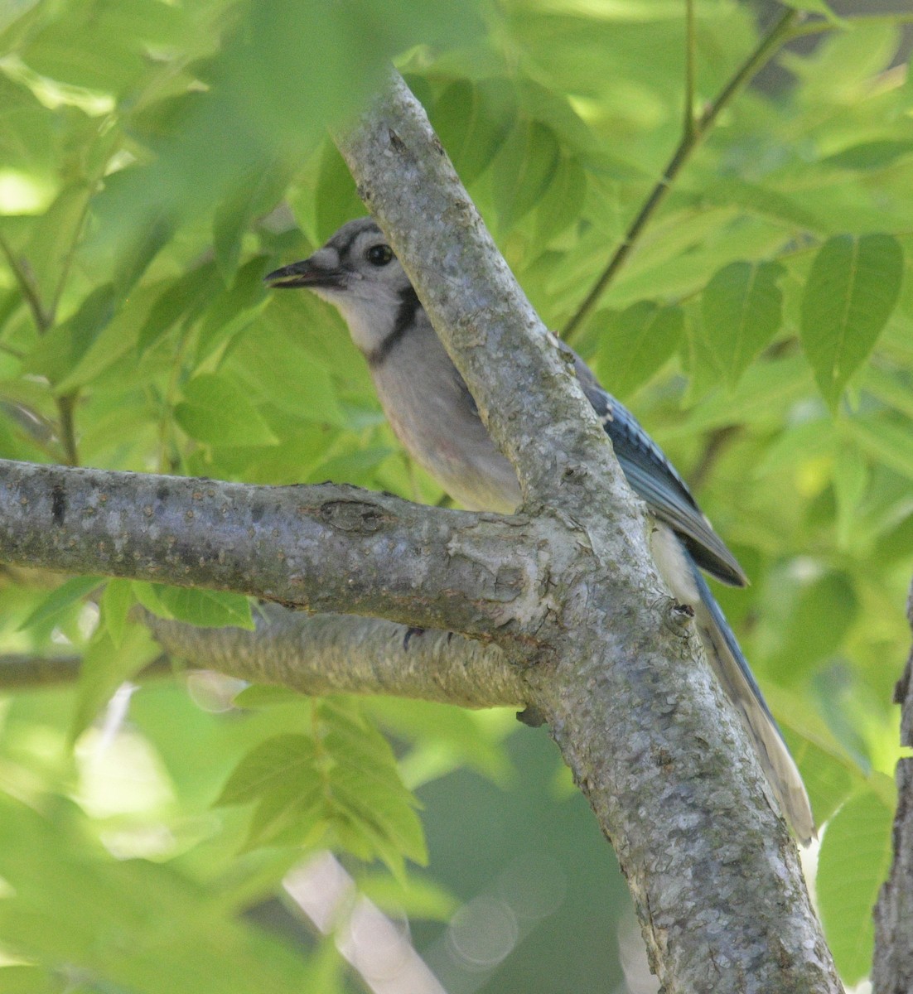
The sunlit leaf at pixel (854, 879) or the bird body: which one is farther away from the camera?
The bird body

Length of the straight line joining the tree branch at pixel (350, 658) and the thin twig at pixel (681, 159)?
Roughly 19.8 cm

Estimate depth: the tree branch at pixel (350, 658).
Roughly 54.5 cm

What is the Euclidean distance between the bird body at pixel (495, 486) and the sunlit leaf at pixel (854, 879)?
Roughly 20.8 cm

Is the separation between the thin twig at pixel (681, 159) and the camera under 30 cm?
Nope

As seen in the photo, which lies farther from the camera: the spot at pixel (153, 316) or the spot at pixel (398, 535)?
The spot at pixel (153, 316)

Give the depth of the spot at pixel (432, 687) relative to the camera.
Roughly 51.9 cm

